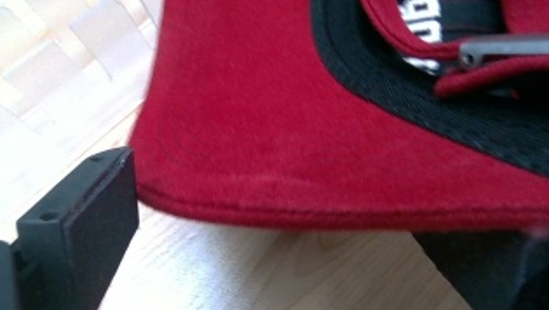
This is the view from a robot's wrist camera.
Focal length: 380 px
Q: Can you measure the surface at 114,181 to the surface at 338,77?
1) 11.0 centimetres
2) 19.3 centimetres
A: 1
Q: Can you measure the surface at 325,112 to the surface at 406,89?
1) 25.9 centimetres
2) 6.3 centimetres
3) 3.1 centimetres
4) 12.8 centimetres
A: 3
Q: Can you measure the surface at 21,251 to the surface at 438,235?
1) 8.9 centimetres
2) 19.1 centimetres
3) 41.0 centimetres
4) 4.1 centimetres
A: 1
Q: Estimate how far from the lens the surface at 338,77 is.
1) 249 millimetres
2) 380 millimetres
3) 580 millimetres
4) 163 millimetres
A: 4
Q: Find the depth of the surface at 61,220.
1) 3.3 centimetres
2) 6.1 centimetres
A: 2
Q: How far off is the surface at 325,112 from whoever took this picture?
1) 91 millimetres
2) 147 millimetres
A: 2
